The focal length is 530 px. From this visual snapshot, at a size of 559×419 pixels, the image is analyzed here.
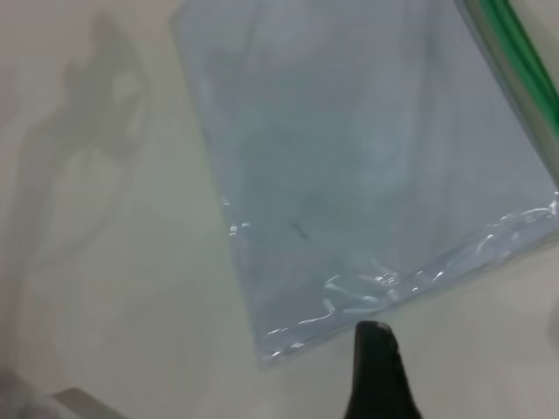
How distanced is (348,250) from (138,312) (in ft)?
0.693

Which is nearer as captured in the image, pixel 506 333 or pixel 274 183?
pixel 506 333

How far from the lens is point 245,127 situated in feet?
1.350

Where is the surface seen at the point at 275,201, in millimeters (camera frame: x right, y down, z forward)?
(0, -9, 386)

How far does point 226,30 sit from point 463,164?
9.13 inches

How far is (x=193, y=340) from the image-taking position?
41.7 centimetres

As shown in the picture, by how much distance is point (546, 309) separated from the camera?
0.889 ft

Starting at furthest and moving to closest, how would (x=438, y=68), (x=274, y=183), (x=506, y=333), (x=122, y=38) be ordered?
(x=122, y=38) > (x=274, y=183) > (x=438, y=68) > (x=506, y=333)

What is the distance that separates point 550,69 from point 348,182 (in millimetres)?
130

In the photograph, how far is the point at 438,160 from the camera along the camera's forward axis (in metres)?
0.316

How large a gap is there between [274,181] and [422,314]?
14.3 centimetres

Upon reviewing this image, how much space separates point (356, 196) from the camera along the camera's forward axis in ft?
1.134

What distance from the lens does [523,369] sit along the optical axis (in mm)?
273

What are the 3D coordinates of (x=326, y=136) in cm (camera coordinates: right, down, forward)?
(3.5, -5.3, 36.6)

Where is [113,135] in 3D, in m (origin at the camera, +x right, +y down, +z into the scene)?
(-0.154, -0.075, 0.511)

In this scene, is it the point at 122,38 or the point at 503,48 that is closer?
the point at 503,48

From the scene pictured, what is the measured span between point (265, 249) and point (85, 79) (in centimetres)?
30.0

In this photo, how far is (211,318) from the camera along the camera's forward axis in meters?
0.409

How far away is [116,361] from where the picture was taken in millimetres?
470

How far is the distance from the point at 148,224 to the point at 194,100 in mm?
115

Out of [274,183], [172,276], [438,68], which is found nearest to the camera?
[438,68]

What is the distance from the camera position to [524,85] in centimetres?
29.2
